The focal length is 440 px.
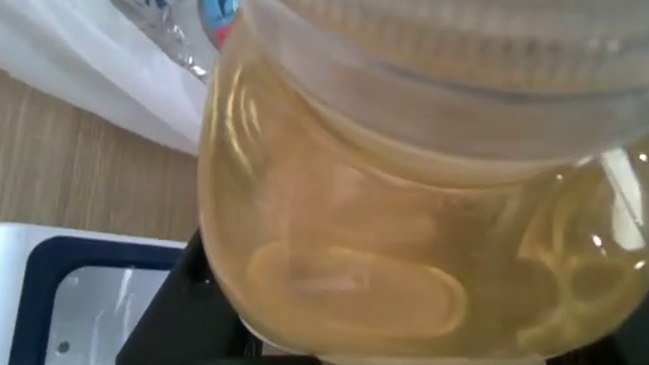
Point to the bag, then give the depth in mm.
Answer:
(57, 29), 195 mm

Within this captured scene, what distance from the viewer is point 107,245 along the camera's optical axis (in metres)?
0.203

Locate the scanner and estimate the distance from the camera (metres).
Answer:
(44, 317), 0.178 metres

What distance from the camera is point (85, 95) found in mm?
238

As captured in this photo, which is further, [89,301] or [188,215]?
[188,215]

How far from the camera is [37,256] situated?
18.0cm

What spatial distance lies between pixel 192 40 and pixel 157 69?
4.85 inches

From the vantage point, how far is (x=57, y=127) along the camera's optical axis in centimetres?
25.4

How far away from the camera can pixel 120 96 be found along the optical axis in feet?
0.764

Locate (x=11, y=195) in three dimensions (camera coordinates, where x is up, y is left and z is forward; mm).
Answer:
(-6, 157, 227)

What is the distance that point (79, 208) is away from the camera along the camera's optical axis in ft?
0.846

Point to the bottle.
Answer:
(431, 237)

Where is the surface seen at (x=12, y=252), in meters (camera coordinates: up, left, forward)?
(-0.027, 0.120, 0.175)

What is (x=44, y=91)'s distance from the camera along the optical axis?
0.241 metres

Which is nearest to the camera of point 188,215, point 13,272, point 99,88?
point 13,272

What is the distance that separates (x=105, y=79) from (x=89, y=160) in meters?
0.070

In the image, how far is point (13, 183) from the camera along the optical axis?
0.751 feet

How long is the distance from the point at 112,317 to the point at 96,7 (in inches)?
5.43
